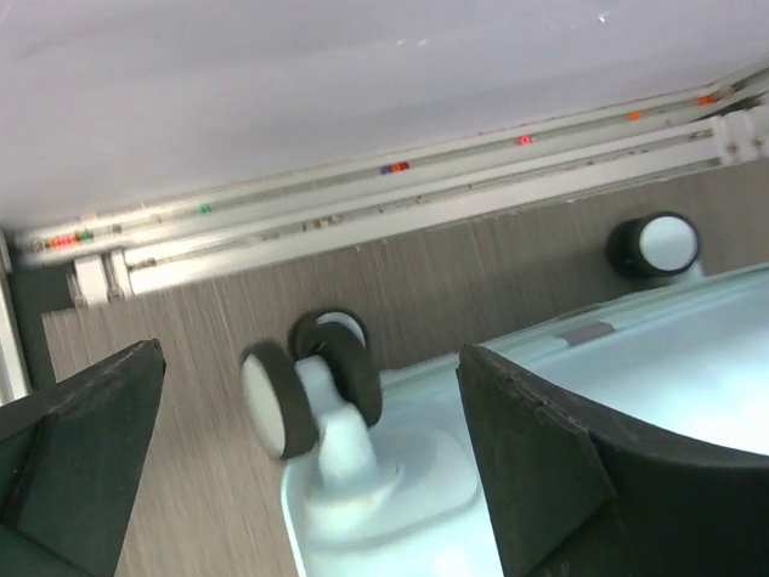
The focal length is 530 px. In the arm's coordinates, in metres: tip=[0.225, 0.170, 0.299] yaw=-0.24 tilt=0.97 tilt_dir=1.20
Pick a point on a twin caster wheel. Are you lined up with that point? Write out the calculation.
Twin caster wheel: pixel (298, 388)
Spot straight below the gripper: (275, 350)
Gap right in the image ~ 0.009 m
Gap up in the image ~ -0.016 m
Image right, in the arm's axes = (cos(yaw), sin(yaw)) = (cos(-0.24), sin(-0.24)) = (0.971, -0.238)
Image up, in the arm's axes = (-sin(yaw), cos(yaw)) = (0.238, 0.971)
Move = gap right * image right + gap up * image up = 0.009 * (0.971, -0.238) + (-0.016) * (0.238, 0.971) = (0.005, -0.018) m
New position = tip + move = (0.225, 0.170) + (0.005, -0.018) = (0.230, 0.152) m
Distance to move = sqrt(0.005**2 + (-0.018)**2) = 0.019 m
Lined up (within 0.02 m)? 0.019 < 0.02, so yes
